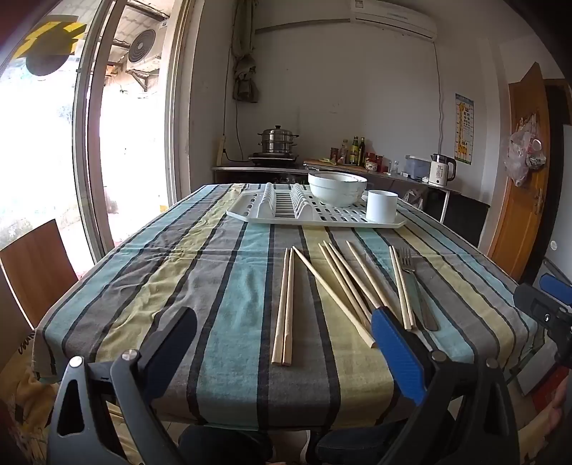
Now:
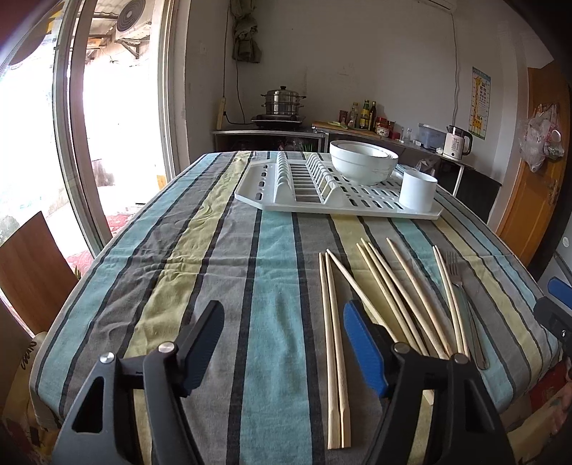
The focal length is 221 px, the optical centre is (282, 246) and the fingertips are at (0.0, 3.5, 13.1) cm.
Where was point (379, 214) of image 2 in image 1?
[344, 225]
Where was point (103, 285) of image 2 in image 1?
[118, 265]
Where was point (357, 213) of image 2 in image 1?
[324, 224]
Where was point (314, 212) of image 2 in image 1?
[288, 223]
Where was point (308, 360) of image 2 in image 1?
[265, 307]
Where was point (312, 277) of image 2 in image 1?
[278, 262]
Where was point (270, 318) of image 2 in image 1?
[242, 283]
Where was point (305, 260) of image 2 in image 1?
[274, 252]
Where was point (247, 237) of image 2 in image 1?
[233, 239]
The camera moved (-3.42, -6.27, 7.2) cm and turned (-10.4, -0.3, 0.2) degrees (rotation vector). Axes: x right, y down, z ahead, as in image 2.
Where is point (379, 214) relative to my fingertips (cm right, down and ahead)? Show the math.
Same point in image 1: (344, 225)
Lens distortion: too large to triangulate
Depth ≈ 31.1 cm
Right of the camera ≈ 14.8 cm
Down from the camera ≈ -4.8 cm
Offset = (right, down, depth) - fingertips = (14.8, -4.8, 31.1) - (0.0, 3.5, 13.1) = (14.8, -8.3, 18.0) cm
Would closing now pinch that exact spot? no
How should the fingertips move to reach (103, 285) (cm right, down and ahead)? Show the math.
Same point in image 1: (118, 265)
Lens distortion: too large to triangulate
Depth ≈ 18.4 cm
Right of the camera ≈ -20.2 cm
Down from the camera ≈ 4.5 cm
Offset = (right, down, depth) - fingertips = (-20.2, 4.5, 18.4) - (0.0, 3.5, 13.1) = (-20.2, 1.0, 5.3) cm
Would closing now pinch that exact spot? no
